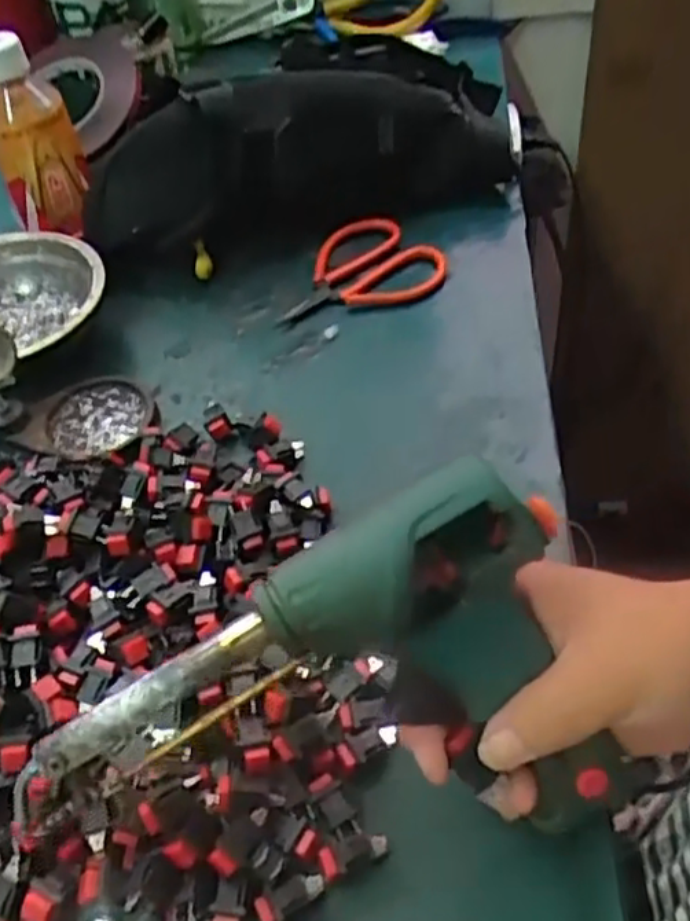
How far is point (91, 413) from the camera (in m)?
0.471
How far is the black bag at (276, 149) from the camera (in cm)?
56.0
